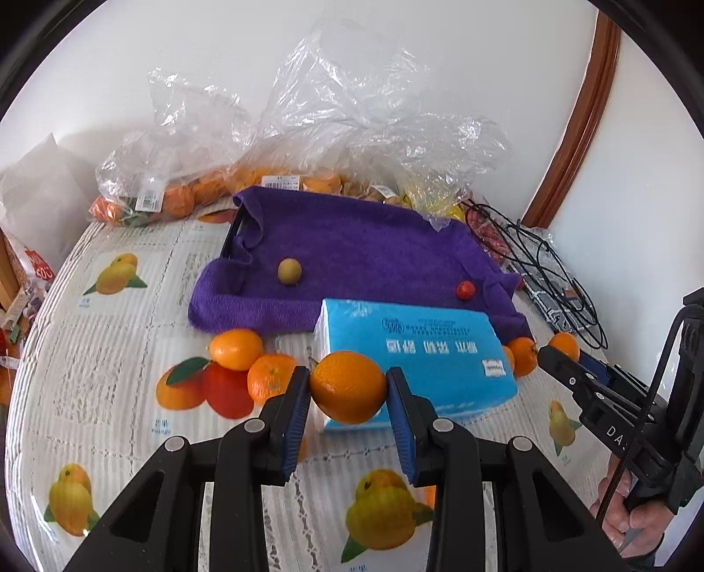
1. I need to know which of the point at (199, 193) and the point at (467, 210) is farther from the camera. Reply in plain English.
I think the point at (467, 210).
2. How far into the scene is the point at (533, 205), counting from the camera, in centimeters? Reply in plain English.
Roughly 57.6 cm.
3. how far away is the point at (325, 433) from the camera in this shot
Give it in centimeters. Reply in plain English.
I'd say 18.3 cm.
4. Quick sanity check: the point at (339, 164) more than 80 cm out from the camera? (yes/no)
no
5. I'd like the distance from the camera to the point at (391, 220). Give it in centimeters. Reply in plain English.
It's 38.3 cm away.
